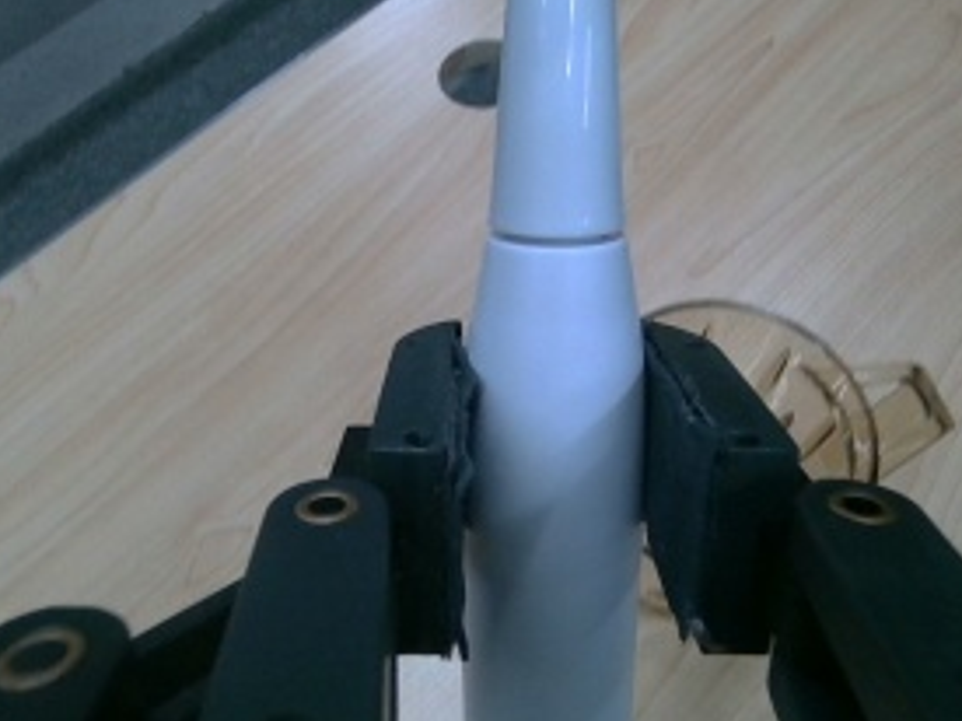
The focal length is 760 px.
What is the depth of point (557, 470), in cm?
9.2
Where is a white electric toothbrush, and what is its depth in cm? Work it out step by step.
Pixel: (557, 327)
Endpoints: (470, 342), (641, 344)
Span in the image = sqrt((641 - 470)^2 + (344 - 342)^2) = 171 px
Physical span ≈ 2.1 cm
Distance from the camera = focal length * physical span / span in the image = 760 * 2.1 / 171 = 9.3 cm
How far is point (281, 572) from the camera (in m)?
0.063
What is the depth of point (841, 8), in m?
0.397
